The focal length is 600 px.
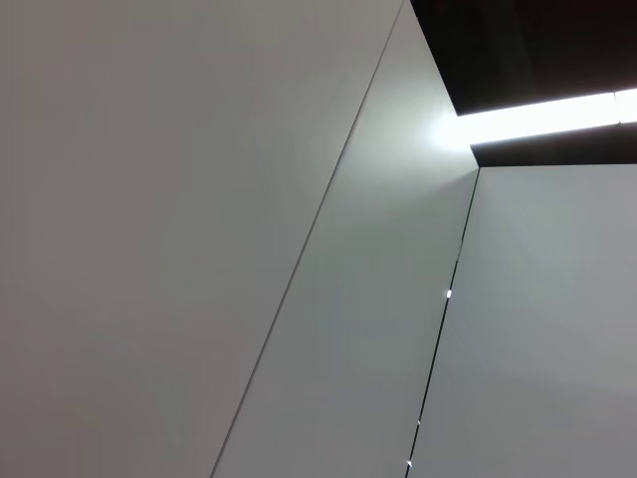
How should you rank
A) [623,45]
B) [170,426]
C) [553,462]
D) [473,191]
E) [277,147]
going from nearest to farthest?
1. [170,426]
2. [277,147]
3. [553,462]
4. [473,191]
5. [623,45]

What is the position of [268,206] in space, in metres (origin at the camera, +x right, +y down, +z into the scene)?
(-0.044, -0.035, 0.609)

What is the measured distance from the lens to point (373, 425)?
2.555ft

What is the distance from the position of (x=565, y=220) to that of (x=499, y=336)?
22.9cm

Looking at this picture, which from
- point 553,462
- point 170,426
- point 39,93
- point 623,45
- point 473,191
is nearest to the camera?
point 39,93

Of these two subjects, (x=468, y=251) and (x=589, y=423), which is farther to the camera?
(x=468, y=251)

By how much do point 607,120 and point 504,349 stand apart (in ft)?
5.779

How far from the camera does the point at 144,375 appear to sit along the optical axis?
1.571 ft

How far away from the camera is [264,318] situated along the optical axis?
1.971ft

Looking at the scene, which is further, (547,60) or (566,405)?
(547,60)

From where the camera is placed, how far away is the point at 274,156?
0.620 metres

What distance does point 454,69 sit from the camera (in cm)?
290.1

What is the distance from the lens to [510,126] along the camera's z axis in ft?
8.586

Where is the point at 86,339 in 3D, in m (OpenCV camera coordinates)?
(-0.162, 0.070, 0.438)

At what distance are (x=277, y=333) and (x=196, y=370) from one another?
115 mm

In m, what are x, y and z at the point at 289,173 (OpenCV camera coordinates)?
(-0.024, -0.072, 0.641)

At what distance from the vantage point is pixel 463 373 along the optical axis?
914mm

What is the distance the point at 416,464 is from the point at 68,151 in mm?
653

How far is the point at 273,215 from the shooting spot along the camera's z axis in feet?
2.023

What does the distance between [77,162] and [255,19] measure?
0.257 m

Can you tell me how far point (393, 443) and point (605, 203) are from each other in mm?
510

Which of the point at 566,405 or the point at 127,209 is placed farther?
the point at 566,405

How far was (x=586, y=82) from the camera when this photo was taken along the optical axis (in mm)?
2557
